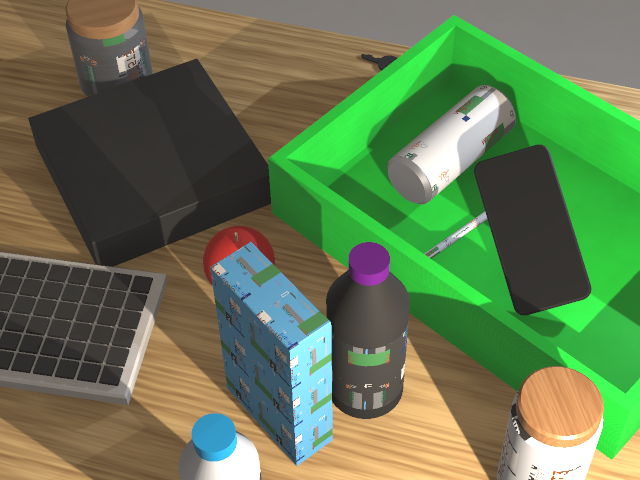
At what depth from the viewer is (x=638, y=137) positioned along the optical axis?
1072 millimetres

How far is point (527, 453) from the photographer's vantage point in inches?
33.20

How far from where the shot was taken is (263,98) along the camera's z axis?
120.6cm

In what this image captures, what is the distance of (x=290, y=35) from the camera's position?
126.5 cm

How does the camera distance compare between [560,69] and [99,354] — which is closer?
[99,354]

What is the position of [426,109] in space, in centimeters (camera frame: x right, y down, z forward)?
(10.7, -13.1, 118.8)

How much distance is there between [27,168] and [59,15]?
224 millimetres

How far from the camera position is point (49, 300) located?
1.030 meters

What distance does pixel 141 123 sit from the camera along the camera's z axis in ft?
3.698

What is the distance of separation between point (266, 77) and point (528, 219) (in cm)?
34.0

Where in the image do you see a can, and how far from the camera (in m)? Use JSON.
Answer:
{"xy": [451, 144], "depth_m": 1.089}

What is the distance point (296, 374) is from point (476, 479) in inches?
7.54

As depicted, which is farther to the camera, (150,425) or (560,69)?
(560,69)

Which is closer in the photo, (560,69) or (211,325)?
(211,325)

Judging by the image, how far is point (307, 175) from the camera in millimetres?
1039

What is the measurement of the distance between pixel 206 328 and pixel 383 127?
0.917ft

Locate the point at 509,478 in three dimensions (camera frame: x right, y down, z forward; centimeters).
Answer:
(14.2, 17.9, 89.0)

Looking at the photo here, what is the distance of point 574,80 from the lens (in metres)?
1.215
